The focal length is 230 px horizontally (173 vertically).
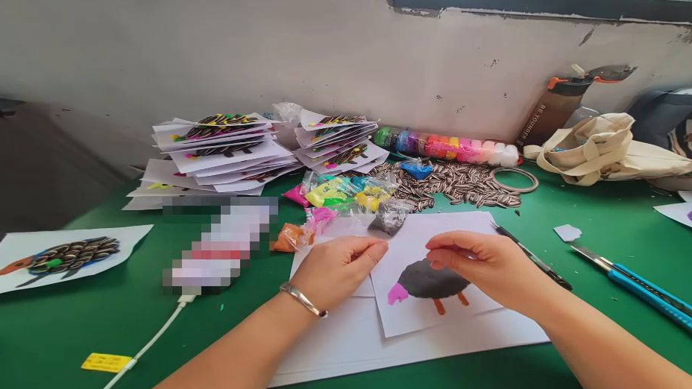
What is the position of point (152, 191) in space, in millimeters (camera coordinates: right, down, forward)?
(-290, -11, 431)

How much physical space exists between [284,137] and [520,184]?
19.12 inches

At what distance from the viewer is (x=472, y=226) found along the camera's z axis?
1.118 ft

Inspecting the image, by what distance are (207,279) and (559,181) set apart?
59.8 centimetres

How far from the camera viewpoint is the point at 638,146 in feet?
1.068

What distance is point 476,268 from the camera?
0.207m

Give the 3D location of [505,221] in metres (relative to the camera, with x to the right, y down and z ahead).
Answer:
(0.262, 0.060, 0.345)

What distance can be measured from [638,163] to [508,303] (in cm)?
43.6

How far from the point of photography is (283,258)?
349 mm

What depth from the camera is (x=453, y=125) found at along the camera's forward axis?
500mm

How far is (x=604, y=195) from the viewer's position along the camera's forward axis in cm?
35.6

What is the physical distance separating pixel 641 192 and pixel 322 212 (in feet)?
2.024

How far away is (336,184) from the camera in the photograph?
0.413 m

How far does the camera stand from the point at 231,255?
378 millimetres

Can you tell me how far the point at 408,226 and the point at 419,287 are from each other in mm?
106

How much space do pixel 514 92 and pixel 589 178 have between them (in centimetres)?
27.1

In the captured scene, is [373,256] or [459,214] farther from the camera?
[459,214]

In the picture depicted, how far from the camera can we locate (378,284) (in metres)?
0.298

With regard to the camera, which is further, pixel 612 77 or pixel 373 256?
pixel 612 77

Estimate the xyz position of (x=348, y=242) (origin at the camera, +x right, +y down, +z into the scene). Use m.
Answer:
(0.006, 0.067, 0.266)

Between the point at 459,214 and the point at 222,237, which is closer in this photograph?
the point at 459,214
